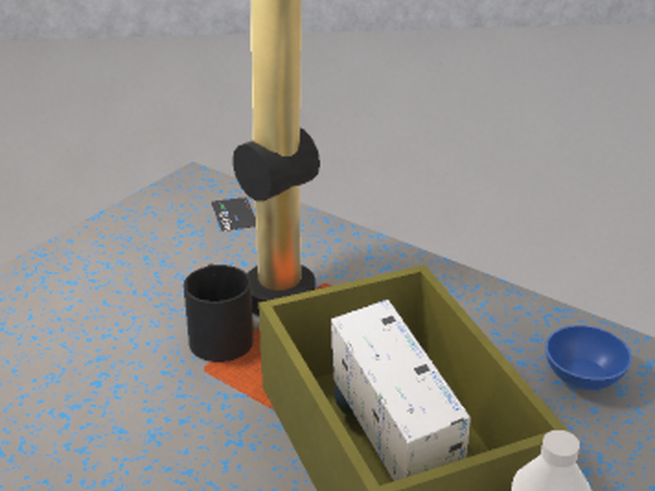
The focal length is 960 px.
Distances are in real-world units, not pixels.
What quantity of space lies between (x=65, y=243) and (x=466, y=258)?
5.201 ft

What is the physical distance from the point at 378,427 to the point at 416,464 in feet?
0.20

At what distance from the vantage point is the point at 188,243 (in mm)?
1356

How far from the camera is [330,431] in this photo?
88.2 centimetres

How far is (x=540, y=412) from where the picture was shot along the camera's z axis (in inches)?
35.10

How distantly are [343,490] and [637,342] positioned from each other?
483 millimetres

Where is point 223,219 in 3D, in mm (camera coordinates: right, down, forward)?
(-149, -37, 1409)

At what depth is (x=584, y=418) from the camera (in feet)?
3.47

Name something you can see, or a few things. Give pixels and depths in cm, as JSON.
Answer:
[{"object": "box", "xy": [396, 392], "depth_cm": 87.7}, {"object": "bowl", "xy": [587, 357], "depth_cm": 113.8}, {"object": "mug", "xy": [219, 320], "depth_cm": 110.7}]

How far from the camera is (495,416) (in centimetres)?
98.1

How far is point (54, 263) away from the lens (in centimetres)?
131.2

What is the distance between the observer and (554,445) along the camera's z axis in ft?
2.52

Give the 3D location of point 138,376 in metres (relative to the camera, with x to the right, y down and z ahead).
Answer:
(-0.215, 0.151, 1.120)

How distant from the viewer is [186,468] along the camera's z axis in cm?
99.8
